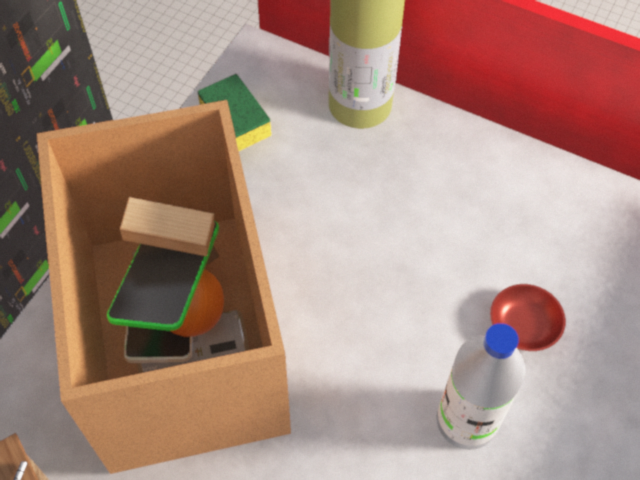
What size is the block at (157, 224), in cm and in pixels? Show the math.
Real size ≈ 9.2 cm
Endpoints: (123, 218), (211, 235)
Size in the image = √((211 - 123)² + (235 - 218)²) = 90 px
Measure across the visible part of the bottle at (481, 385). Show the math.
Real size ≈ 6.5 cm
Endpoints: (451, 370), (512, 401)
Size in the image = √((512 - 451)² + (401 - 370)²) = 68 px
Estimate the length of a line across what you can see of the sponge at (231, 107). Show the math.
Real size ≈ 10.0 cm
Endpoints: (214, 83), (257, 142)
Size in the image = √((257 - 214)² + (142 - 83)²) = 73 px
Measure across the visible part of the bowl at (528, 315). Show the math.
Real size ≈ 8.6 cm
Endpoints: (502, 290), (556, 342)
Size in the image = √((556 - 502)² + (342 - 290)²) = 75 px
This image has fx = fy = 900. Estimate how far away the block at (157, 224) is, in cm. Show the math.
Distance = focal length · real size / size in the image = 900 · 9.2 / 90 = 92.0 cm
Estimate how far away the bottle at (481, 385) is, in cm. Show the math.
Distance = focal length · real size / size in the image = 900 · 6.5 / 68 = 86.0 cm
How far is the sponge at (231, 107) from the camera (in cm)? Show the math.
Distance = focal length · real size / size in the image = 900 · 10.0 / 73 = 123.3 cm
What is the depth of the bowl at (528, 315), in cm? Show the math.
Distance = focal length · real size / size in the image = 900 · 8.6 / 75 = 103.2 cm
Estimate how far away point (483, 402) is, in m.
0.865
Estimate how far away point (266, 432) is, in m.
0.973
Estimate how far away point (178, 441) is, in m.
0.934
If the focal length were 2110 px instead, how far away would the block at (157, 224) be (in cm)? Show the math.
Distance = focal length · real size / size in the image = 2110 · 9.2 / 90 = 215.7 cm
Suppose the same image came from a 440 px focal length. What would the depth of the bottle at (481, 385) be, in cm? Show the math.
Distance = focal length · real size / size in the image = 440 · 6.5 / 68 = 42.1 cm
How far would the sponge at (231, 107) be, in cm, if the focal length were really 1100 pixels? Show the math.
Distance = focal length · real size / size in the image = 1100 · 10.0 / 73 = 150.7 cm
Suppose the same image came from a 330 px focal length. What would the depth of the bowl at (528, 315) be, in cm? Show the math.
Distance = focal length · real size / size in the image = 330 · 8.6 / 75 = 37.8 cm
